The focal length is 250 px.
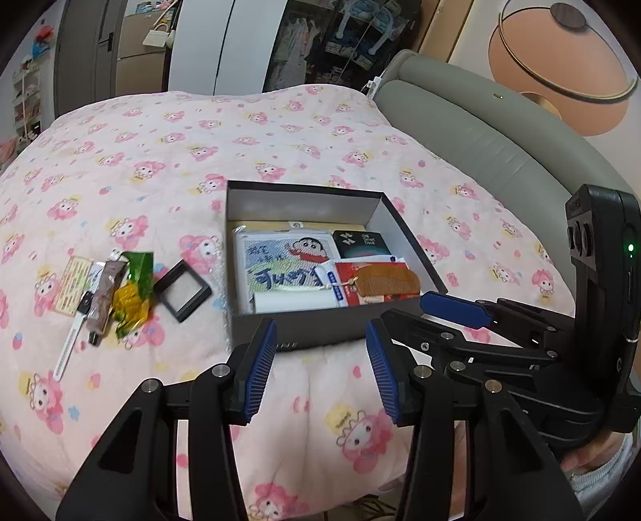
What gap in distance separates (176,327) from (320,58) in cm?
214.1

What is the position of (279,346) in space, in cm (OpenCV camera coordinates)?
(-5.3, 10.9, 29.8)

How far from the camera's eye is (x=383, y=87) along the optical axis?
1172mm

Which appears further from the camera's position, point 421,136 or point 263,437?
point 421,136

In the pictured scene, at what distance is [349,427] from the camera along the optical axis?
0.822 ft

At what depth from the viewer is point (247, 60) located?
1349 mm

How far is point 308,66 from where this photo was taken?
1548 millimetres

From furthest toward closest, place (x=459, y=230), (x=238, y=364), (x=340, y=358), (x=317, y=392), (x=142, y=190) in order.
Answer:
(x=459, y=230), (x=142, y=190), (x=340, y=358), (x=317, y=392), (x=238, y=364)

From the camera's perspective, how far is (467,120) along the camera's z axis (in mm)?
782

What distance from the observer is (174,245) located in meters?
0.356

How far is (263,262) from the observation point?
0.356 m

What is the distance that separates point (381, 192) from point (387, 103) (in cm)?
102.1

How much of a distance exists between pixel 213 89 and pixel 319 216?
1.782 m

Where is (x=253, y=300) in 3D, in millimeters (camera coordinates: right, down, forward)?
(-78, 47, 276)

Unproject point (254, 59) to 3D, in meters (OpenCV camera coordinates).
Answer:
(-0.499, -1.518, 1.359)

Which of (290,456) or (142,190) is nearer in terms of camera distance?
(290,456)

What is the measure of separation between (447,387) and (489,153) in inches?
37.58

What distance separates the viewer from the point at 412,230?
1.749ft

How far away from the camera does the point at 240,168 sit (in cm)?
55.3

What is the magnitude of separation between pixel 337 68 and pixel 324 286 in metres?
2.129

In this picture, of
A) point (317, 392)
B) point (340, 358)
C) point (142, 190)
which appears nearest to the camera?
point (317, 392)

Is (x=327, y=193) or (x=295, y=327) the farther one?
(x=327, y=193)

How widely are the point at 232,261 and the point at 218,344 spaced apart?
4.73 inches
